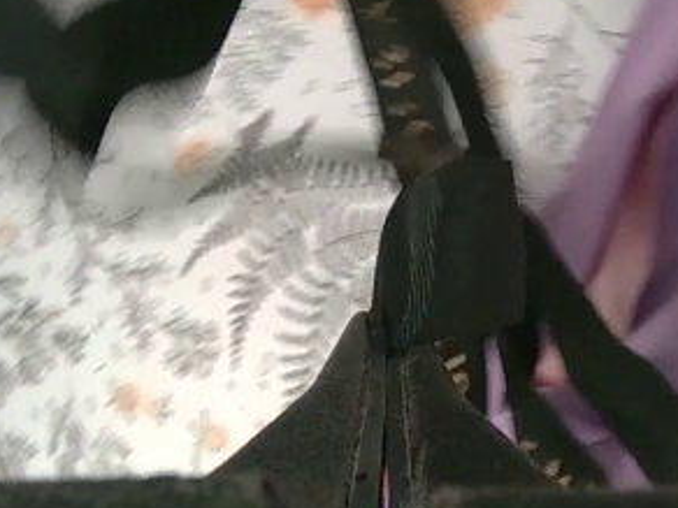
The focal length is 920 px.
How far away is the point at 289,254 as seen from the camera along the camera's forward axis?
0.34 m

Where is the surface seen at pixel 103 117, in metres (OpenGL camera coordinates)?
(-0.036, 0.021, -0.142)

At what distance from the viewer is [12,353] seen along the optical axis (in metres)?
0.38

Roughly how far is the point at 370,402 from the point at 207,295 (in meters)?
0.25

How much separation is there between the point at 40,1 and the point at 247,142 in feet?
0.72

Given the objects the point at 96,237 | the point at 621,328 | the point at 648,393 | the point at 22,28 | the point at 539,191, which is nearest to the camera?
the point at 22,28

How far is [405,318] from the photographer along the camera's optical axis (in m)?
0.13

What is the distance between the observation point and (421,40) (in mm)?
322

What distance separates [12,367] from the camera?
0.38m

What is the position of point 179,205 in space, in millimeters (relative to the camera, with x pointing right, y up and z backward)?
(-61, 19, -361)

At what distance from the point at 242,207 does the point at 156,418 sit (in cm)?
8.5

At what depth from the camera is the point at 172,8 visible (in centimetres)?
14.7

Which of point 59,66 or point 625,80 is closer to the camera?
point 59,66

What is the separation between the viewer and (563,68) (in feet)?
0.99

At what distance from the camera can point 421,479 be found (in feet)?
0.27

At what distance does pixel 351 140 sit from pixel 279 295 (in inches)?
2.45

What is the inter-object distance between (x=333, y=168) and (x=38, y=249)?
13.6 centimetres

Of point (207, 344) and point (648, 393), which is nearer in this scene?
point (648, 393)

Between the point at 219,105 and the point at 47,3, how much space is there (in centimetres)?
22.9

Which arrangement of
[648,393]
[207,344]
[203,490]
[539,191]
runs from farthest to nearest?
1. [207,344]
2. [539,191]
3. [648,393]
4. [203,490]

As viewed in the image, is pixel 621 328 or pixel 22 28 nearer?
pixel 22 28

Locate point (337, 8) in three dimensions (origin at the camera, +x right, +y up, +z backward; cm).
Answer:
(0.0, 9.4, -34.5)

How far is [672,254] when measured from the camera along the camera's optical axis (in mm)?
222
